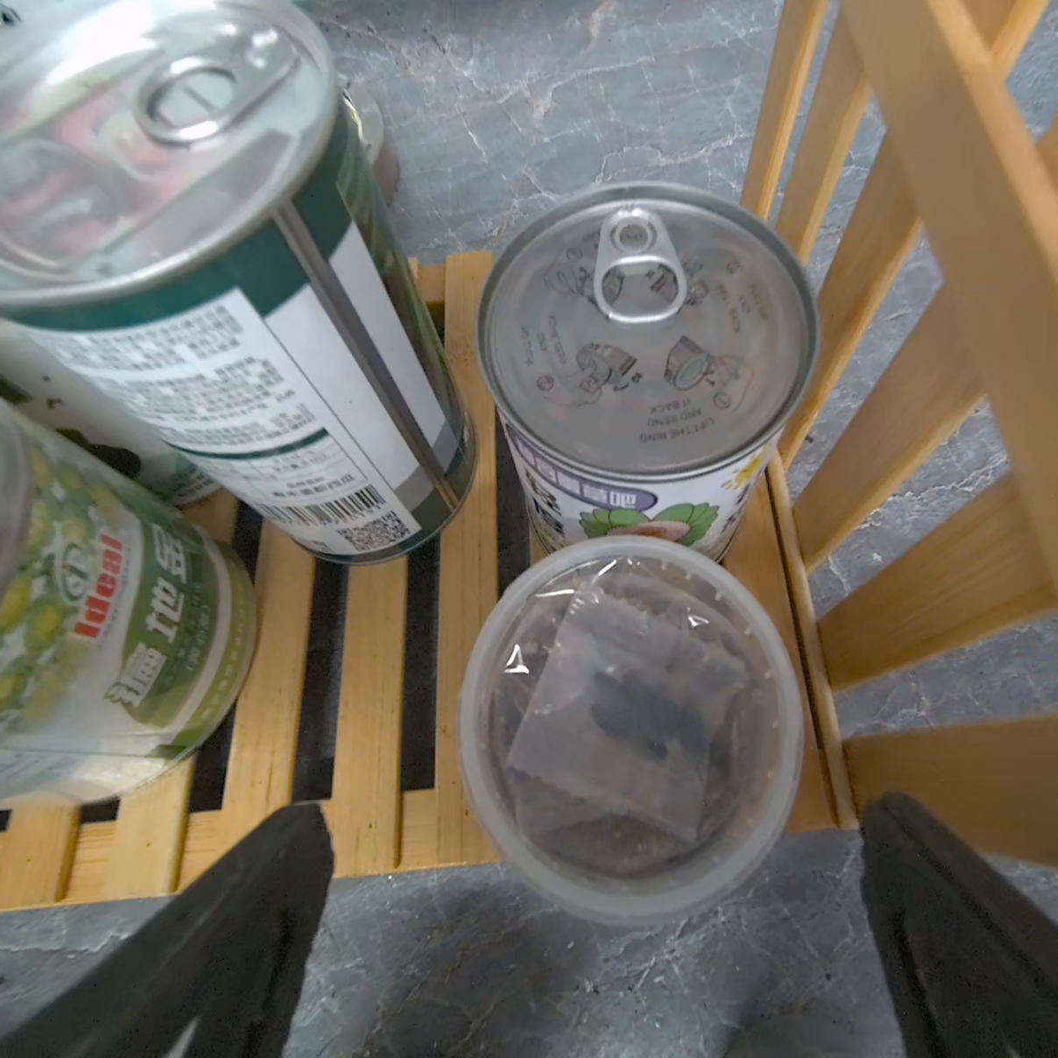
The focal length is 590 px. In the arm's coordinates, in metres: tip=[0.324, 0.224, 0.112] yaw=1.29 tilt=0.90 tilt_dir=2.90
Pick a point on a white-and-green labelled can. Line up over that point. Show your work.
White-and-green labelled can: pixel (137, 185)
Spot straight below the gripper: (600, 844)
Error right in the picture ≈ -0.082 m
Error up in the picture ≈ 0.099 m
Picture right, in the arm's axes = (cos(yaw), sin(yaw)) = (cos(1.29), sin(1.29)) = (0.277, 0.961)
Picture up, in the arm's axes = (-sin(yaw), cos(yaw)) = (-0.961, 0.277)
Move = error right × picture right + error up × picture up = -0.082 × (0.277, 0.961) + 0.099 × (-0.961, 0.277) = (-0.118, -0.051) m
Target = tip + move = (0.324, 0.224) + (-0.118, -0.051) = (0.206, 0.173) m
Length of the move = √((-0.118)² + (-0.051)²) = 0.129 m
Already lined up (within 0.02 m)? 0.129 ≥ 0.02, so no
